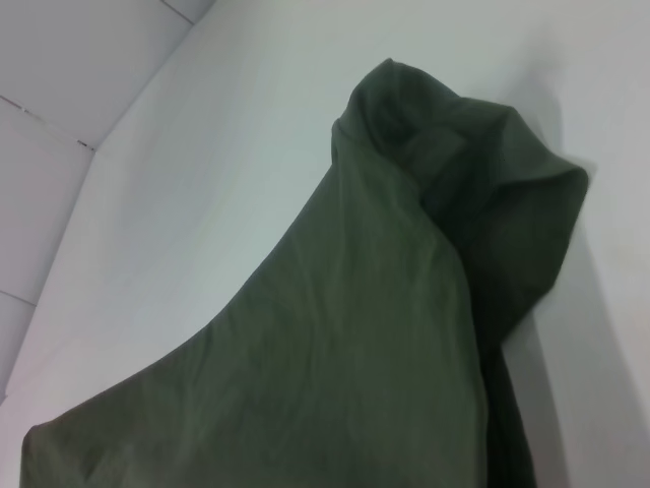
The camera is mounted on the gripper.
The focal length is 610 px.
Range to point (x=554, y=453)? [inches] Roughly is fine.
The depth is 9 in.
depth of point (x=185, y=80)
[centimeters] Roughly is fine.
About 97 cm.
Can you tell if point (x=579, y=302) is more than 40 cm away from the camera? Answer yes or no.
no
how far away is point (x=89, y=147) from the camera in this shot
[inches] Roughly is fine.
About 51 in from the camera.
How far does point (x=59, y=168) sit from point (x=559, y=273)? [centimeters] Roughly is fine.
Somewhere around 119 cm.
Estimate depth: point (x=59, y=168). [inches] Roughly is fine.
Approximately 49 in.
